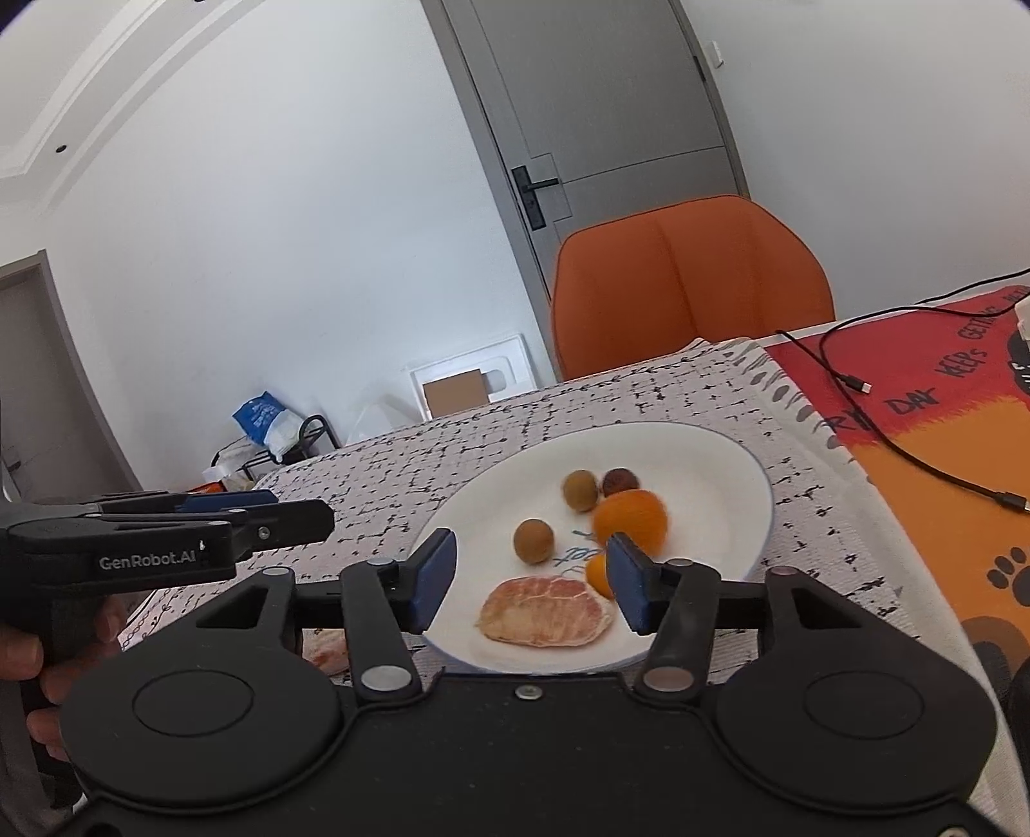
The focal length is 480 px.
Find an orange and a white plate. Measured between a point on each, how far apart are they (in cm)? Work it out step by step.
Orange: pixel (635, 512), depth ≈ 24.2 cm
White plate: pixel (716, 492), depth ≈ 25.8 cm
Offset across the image ≈ 5.3 cm
Depth offset = 25.8 - 24.2 = 1.6 cm
Distance = sqrt(offset across the image^2 + depth offset^2) = sqrt(5.3^2 + 1.6^2) = 5.5 cm
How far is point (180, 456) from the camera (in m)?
2.14
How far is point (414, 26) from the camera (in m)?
1.28
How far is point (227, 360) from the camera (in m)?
1.90
